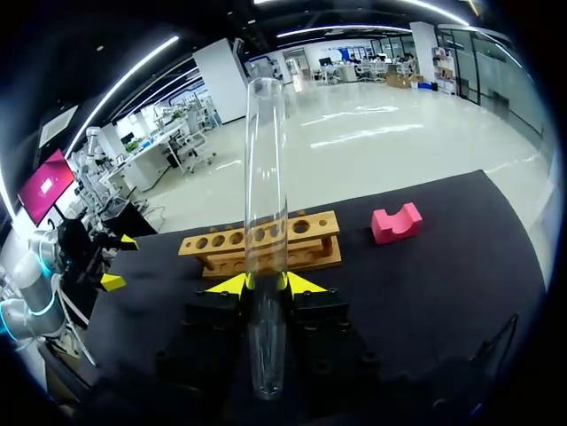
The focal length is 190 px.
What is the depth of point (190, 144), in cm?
285.5
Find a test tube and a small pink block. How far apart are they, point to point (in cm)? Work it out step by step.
Test tube: pixel (267, 201), depth ≈ 8.7 cm
Small pink block: pixel (402, 225), depth ≈ 24.5 cm
Difference across the image ≈ 21.3 cm
Depth difference = 24.5 − 8.7 = 15.8 cm
Distance = √(difference across the image² + depth difference²) = √(21.3² + 15.8²) = 26.5 cm
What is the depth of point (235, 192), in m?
2.043
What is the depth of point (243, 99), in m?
4.206
